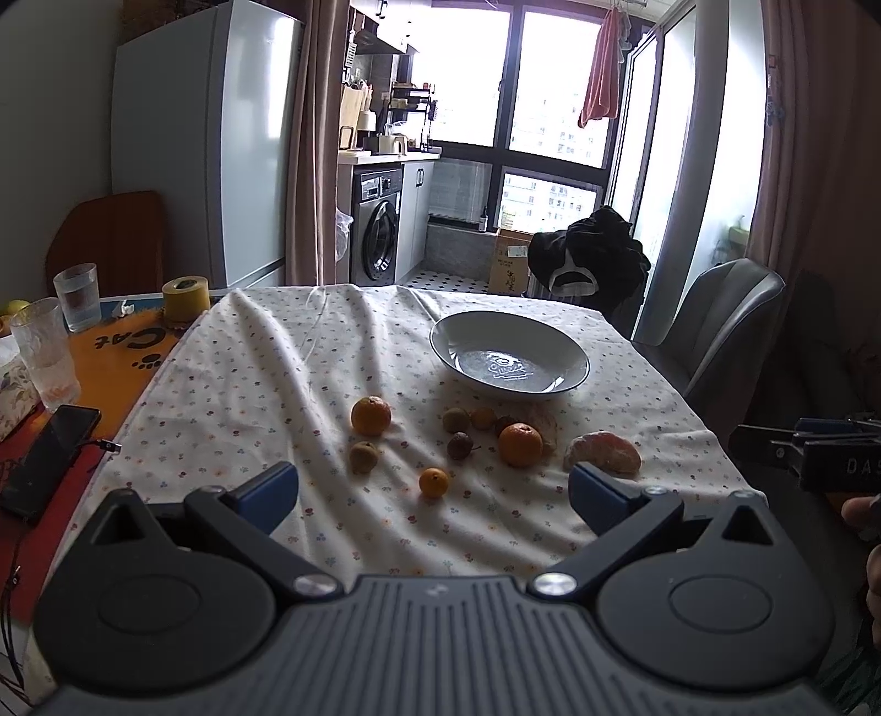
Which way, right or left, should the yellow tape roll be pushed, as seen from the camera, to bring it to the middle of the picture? right
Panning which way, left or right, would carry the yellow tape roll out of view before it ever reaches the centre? right
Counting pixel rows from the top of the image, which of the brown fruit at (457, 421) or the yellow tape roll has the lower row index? the yellow tape roll
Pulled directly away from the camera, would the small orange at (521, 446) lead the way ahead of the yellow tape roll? no
